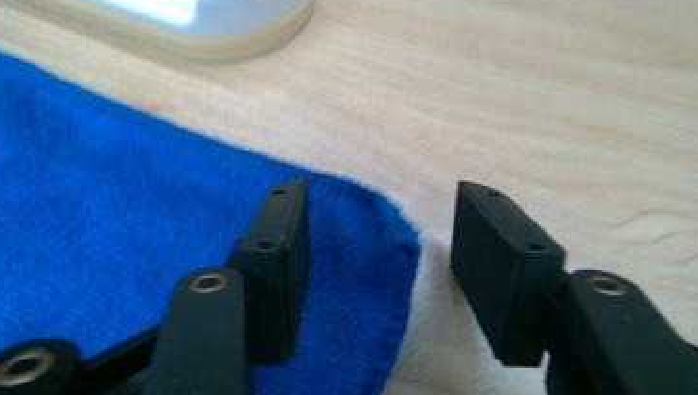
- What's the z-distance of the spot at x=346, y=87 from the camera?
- 145mm
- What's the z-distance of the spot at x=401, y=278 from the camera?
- 109mm
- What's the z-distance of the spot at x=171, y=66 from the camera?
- 151mm
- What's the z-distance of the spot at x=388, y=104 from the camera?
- 141mm
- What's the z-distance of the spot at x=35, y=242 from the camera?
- 116mm
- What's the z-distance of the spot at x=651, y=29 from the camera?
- 159mm
